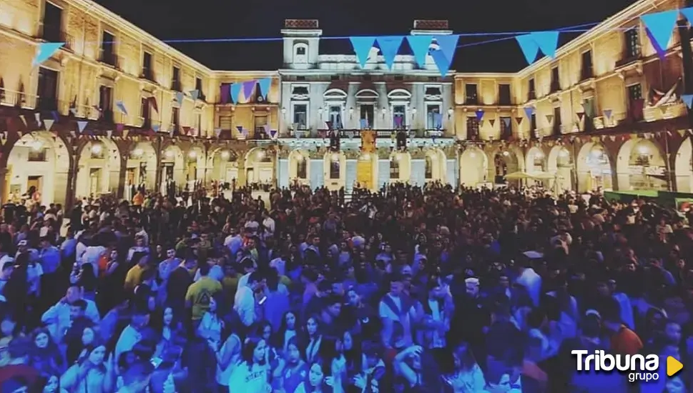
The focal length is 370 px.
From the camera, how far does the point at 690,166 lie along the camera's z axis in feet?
51.2

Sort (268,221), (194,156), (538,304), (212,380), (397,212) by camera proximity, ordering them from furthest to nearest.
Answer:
(194,156) > (397,212) > (268,221) > (538,304) > (212,380)

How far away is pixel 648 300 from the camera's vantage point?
4.27m

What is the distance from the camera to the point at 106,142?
61.5ft

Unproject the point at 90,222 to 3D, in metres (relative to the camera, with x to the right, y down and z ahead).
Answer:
(-5.85, 0.60, 8.47)

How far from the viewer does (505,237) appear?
288 inches

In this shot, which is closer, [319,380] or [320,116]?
[319,380]

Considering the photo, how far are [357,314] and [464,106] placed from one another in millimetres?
31320

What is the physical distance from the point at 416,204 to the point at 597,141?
1529 cm

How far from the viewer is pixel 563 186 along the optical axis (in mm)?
25905

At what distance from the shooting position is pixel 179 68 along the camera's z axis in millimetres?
26612

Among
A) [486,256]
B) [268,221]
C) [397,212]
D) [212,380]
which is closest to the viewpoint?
[212,380]

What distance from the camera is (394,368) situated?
361cm

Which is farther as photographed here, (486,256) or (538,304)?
(486,256)

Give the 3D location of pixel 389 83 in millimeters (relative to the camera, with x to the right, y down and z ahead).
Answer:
(3646, -9576, 31502)

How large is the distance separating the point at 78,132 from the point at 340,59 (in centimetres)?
2097

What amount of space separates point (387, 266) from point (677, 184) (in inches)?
669

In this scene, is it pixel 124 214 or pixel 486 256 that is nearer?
pixel 486 256

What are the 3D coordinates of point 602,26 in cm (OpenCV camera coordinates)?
(1426, -950, 2065)

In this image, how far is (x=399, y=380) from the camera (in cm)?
355

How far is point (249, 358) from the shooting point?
3.55 metres

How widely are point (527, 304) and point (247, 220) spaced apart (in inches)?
234

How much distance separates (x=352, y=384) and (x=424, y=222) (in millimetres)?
5468
